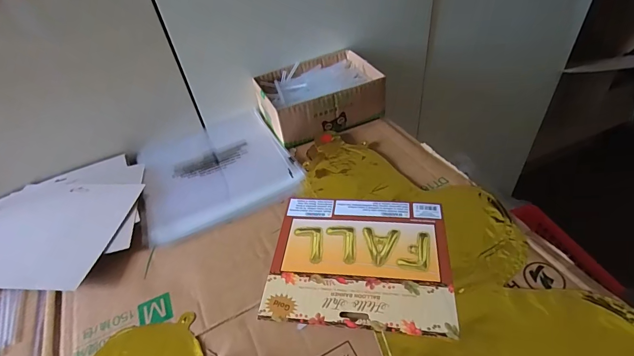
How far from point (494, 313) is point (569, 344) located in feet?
0.202

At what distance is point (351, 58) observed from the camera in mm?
642

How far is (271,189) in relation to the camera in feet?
1.610

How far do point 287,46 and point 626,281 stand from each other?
84.14 inches

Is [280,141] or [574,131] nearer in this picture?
[280,141]

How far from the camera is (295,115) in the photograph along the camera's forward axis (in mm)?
526

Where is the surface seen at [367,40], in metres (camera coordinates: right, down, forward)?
(0.112, -0.304, 0.779)

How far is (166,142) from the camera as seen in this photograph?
574 millimetres

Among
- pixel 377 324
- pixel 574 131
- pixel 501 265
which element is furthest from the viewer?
pixel 574 131

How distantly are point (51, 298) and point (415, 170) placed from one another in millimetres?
472

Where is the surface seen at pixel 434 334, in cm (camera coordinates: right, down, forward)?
(10.9, 14.4, 32.6)

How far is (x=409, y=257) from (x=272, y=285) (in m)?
0.151

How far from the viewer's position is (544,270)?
14.43 inches

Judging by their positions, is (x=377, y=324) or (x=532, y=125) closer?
(x=377, y=324)

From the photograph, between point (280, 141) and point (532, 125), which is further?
point (532, 125)

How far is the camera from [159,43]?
20.47 inches

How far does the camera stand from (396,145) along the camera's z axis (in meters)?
0.536

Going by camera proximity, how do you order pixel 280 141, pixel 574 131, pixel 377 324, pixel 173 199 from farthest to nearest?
pixel 574 131 → pixel 280 141 → pixel 173 199 → pixel 377 324

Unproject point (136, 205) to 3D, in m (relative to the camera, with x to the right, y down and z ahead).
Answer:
(-0.243, 0.037, 0.478)

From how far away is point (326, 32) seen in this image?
0.760 meters

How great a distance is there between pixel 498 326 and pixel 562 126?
1.254 m

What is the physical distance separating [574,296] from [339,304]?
0.750 ft

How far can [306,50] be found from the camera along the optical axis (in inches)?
29.90
